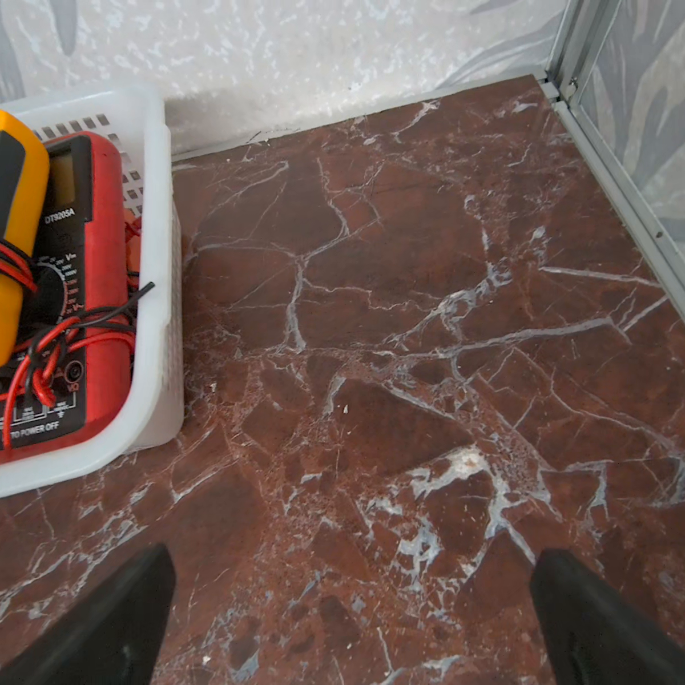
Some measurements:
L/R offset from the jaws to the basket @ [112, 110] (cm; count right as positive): -18
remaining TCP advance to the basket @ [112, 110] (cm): 26
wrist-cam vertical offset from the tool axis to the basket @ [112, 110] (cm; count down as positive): -11
